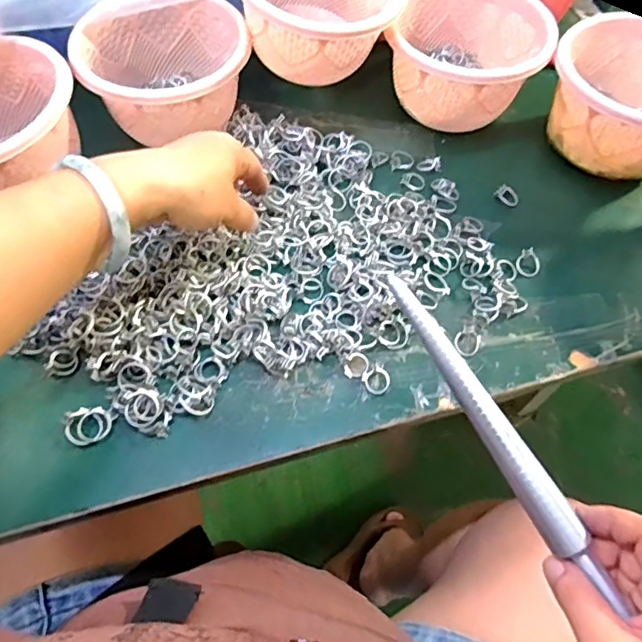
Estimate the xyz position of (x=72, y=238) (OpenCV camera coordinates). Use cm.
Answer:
(-13.2, -4.4, 28.0)

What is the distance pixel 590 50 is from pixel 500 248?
0.221 meters

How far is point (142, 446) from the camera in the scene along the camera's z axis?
360mm

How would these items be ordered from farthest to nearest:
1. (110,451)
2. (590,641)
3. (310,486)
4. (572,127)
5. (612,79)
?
(310,486), (612,79), (572,127), (110,451), (590,641)

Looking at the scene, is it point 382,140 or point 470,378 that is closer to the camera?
point 470,378

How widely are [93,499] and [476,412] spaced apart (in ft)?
0.812

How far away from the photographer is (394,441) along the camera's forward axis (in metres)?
1.092

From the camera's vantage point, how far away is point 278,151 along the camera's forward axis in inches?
19.14

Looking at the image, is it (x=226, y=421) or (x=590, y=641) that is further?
(x=226, y=421)

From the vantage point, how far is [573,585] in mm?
284

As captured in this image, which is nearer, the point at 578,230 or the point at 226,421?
the point at 226,421

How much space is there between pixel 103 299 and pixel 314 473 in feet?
2.513

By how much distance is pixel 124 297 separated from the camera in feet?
1.316

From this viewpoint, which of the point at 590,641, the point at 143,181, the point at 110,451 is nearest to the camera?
the point at 590,641

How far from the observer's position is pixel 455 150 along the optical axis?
51.4 centimetres

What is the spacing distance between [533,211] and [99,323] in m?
0.374

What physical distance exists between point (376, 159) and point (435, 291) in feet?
0.503

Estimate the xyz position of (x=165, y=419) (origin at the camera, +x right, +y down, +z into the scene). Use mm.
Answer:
(-106, 67, 364)

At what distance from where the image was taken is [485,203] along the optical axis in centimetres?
47.9

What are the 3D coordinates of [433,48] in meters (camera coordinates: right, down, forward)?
(0.116, -0.282, 0.553)

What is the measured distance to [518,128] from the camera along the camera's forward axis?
0.533 meters

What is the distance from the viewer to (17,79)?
0.457 m

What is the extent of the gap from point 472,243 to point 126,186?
0.281 metres
